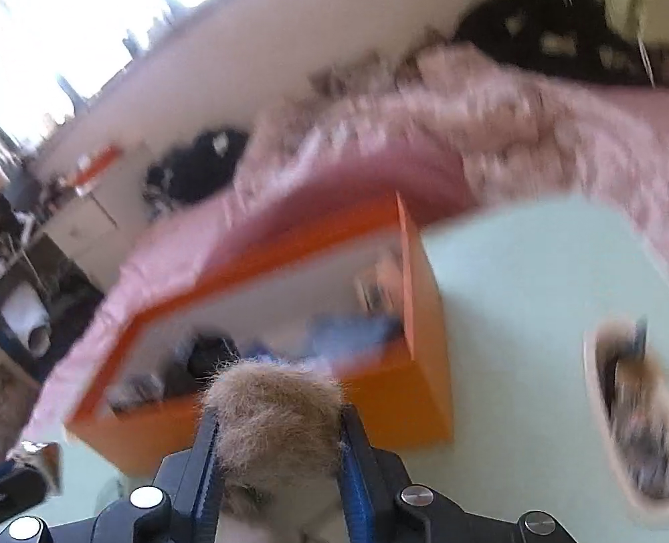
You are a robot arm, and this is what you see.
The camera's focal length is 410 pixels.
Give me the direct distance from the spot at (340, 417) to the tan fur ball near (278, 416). 0.019 metres
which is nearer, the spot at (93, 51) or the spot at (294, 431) The spot at (294, 431)
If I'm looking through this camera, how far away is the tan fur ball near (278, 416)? 0.094 metres
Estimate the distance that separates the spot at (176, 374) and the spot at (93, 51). 1.812 metres
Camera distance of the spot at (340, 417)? 0.104 metres
